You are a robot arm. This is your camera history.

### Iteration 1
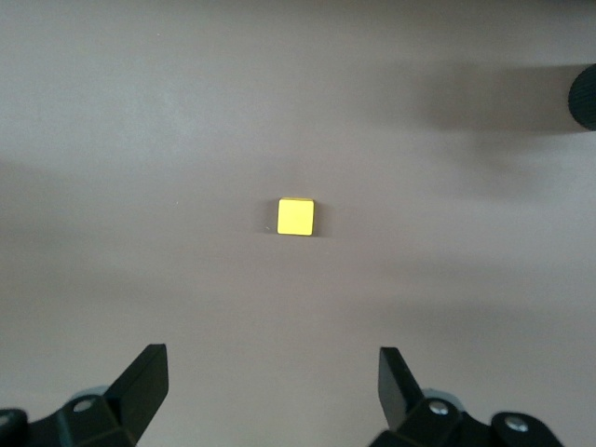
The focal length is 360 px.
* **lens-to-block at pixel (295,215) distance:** 517 mm
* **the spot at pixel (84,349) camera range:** 619 mm

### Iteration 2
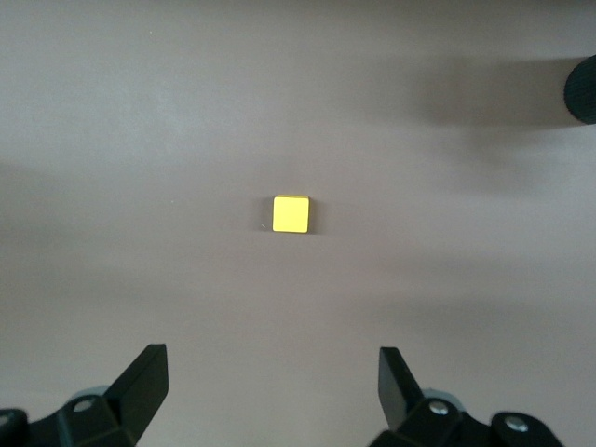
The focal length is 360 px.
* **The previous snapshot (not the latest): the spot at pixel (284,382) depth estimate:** 608 mm

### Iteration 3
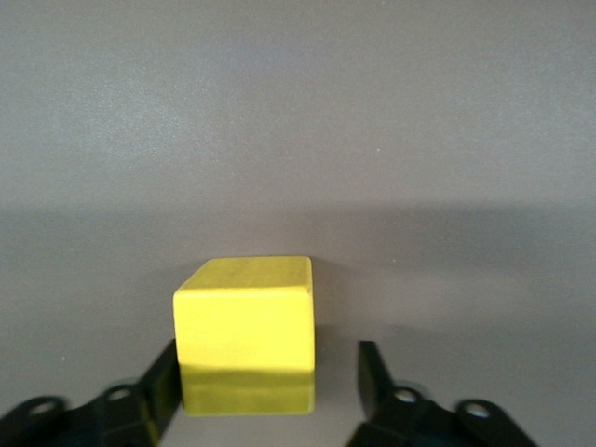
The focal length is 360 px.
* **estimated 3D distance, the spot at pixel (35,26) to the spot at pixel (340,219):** 163 mm
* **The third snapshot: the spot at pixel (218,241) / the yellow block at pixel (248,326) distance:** 59 mm

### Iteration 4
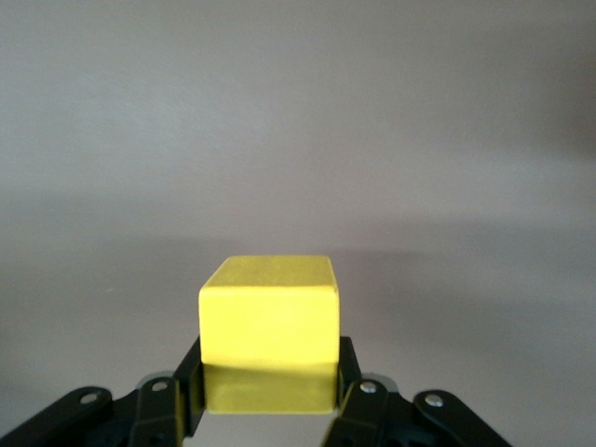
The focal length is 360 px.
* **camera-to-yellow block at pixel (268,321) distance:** 129 mm
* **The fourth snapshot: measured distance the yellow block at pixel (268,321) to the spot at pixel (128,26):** 282 mm
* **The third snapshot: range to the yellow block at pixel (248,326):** 126 mm
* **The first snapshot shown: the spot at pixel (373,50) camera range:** 526 mm
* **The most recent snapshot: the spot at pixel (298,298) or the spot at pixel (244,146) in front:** the spot at pixel (298,298)
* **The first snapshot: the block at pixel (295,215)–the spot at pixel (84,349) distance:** 445 mm
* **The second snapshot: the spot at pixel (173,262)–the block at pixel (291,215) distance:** 219 mm
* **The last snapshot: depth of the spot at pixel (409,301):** 305 mm
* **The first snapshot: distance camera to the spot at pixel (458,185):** 548 mm
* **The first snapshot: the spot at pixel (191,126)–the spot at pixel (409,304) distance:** 444 mm
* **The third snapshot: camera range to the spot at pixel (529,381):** 176 mm
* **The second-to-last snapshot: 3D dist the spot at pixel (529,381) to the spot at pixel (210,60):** 216 mm
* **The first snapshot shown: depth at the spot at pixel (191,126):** 555 mm
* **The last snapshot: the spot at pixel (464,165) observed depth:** 284 mm
